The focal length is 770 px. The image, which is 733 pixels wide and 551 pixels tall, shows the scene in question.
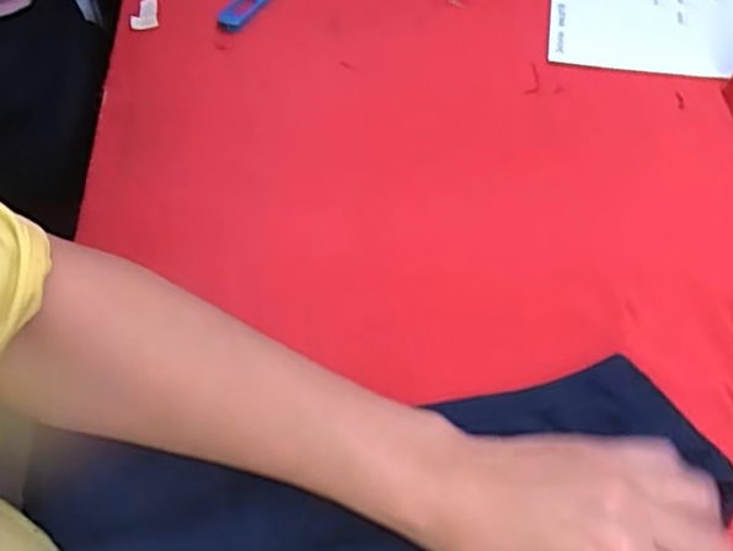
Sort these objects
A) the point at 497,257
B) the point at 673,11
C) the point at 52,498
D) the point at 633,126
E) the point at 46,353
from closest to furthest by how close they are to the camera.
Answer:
the point at 46,353
the point at 52,498
the point at 497,257
the point at 633,126
the point at 673,11

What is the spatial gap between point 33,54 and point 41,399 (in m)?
0.438

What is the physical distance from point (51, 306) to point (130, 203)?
190mm

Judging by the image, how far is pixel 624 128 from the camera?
0.511 meters

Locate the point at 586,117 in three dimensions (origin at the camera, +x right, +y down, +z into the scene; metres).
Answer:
(0.145, -0.106, 0.517)

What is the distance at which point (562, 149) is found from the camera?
497mm

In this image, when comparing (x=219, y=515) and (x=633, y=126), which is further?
(x=633, y=126)

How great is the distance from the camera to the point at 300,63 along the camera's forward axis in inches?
21.62

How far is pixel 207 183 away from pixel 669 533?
333 mm

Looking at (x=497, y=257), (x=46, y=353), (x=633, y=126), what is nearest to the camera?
(x=46, y=353)

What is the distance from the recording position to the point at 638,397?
0.426 metres

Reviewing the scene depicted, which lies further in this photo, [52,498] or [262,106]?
[262,106]

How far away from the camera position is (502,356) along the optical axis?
431 mm

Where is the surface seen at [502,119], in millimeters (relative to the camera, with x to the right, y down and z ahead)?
(90, -104, 514)

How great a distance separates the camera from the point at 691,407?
0.428 m

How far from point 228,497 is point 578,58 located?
377 mm

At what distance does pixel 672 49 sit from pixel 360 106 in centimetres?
22.5

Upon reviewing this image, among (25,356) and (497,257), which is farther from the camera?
(497,257)

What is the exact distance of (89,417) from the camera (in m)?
0.343

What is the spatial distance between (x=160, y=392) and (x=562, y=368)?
215 millimetres

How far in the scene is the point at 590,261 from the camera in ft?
1.483

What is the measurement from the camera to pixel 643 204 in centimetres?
47.7

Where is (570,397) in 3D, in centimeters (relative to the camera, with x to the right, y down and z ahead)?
(10.6, 6.3, 42.3)
